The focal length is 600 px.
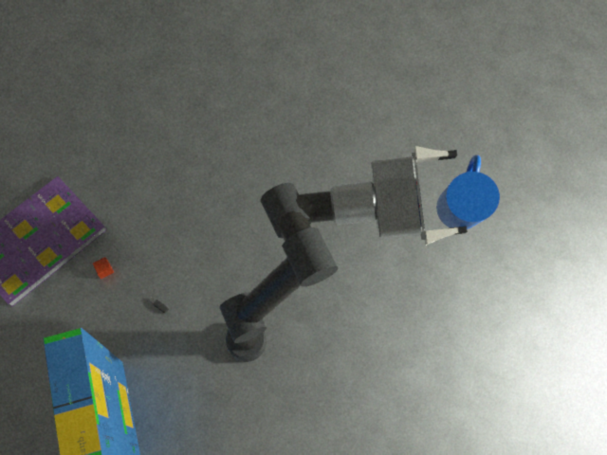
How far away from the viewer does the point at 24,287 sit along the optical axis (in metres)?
1.160

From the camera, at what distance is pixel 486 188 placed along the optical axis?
2.761 feet

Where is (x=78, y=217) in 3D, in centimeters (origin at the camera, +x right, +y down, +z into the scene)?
(-46.8, -2.1, 122.5)

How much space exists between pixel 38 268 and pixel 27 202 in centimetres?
15.4

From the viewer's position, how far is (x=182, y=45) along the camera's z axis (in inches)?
56.38

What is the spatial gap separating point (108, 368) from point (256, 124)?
63.4cm

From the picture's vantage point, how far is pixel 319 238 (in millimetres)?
843

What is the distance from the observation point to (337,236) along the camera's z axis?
1263 millimetres

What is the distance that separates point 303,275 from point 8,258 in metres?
0.693

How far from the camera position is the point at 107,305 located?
3.858 feet

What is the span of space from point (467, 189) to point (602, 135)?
2.386ft

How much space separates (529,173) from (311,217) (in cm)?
66.7

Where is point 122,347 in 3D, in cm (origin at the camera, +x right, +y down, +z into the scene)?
(-34.9, 23.2, 114.6)

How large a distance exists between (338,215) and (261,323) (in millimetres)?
224

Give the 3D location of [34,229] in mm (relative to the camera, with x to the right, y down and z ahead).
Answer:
(-553, 5, 1208)

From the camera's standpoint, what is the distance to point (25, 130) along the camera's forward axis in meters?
1.319

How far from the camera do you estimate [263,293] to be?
35.64 inches

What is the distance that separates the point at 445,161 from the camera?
1348 millimetres
